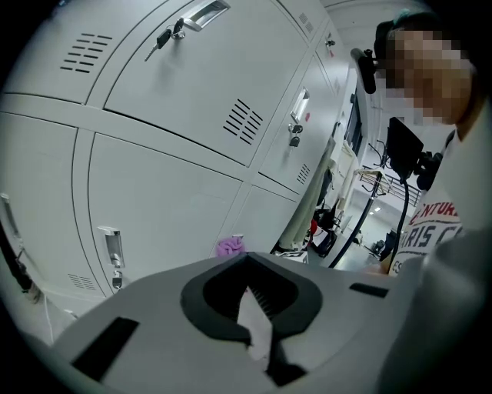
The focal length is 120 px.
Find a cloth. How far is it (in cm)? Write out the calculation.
Location: (233, 245)
Endpoints: (216, 250), (243, 243)
Span in pixels = sqrt((243 - 216)^2 + (250 - 243)^2) = 28 px
Real span: about 7.0 cm
Depth = focal length * real span / span in pixels = 120 * 7.0 / 28 = 30.0 cm
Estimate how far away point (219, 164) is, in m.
0.201
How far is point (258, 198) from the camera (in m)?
0.302
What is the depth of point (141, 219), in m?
0.153
